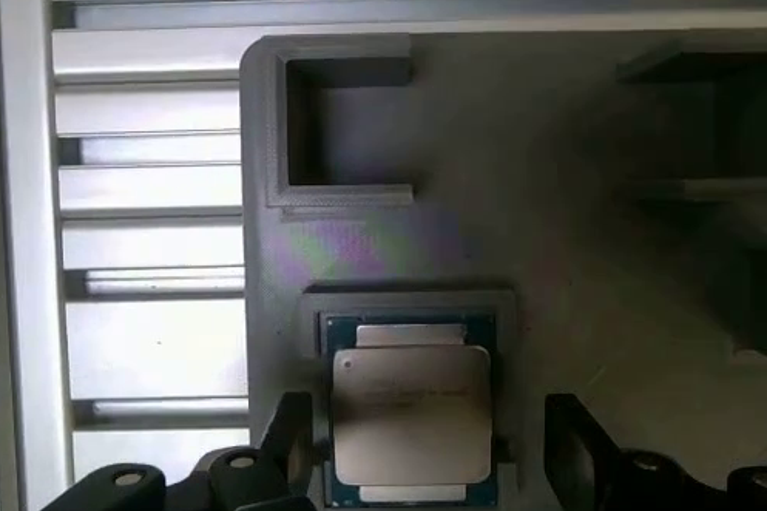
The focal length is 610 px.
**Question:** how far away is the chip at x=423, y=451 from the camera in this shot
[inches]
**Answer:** 6.2 inches

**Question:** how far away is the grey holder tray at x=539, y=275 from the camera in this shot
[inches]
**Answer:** 6.7 inches

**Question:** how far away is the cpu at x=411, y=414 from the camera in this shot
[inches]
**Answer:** 6.2 inches

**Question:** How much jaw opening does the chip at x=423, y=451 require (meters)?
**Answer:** 0.042 meters

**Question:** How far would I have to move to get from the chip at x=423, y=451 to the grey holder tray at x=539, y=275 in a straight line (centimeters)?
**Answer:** 5.7 centimeters

